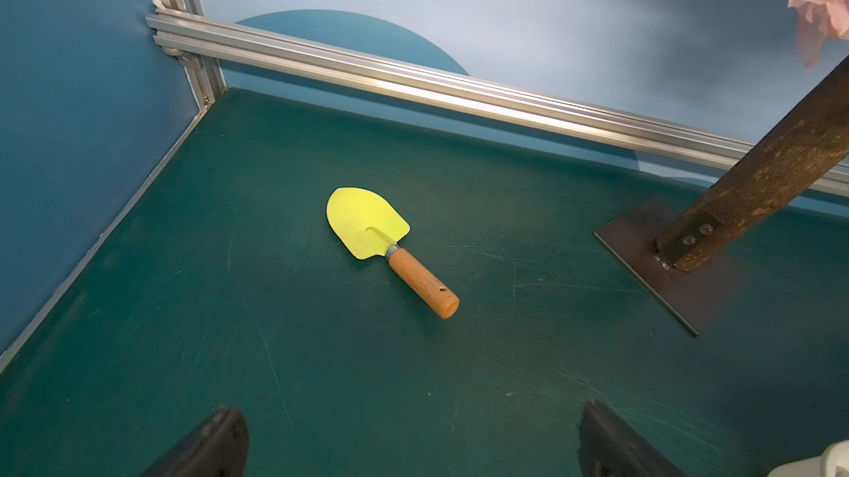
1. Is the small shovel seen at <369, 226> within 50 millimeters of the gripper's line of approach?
No.
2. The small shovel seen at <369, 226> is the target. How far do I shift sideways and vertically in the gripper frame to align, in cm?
left 4.6, then down 8.7
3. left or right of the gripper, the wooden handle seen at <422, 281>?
right
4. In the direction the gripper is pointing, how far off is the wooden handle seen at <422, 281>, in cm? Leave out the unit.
19.0
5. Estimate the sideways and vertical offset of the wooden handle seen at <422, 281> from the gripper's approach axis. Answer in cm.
right 1.0, then down 10.3
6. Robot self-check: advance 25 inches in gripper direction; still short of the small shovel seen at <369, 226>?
No.
